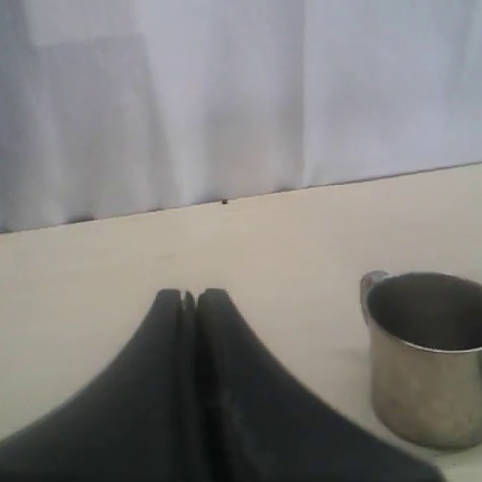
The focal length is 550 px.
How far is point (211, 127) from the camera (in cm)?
66.6
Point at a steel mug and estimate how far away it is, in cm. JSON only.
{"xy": [439, 326], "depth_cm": 37.1}
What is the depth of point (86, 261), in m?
0.615
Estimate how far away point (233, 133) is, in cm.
67.4
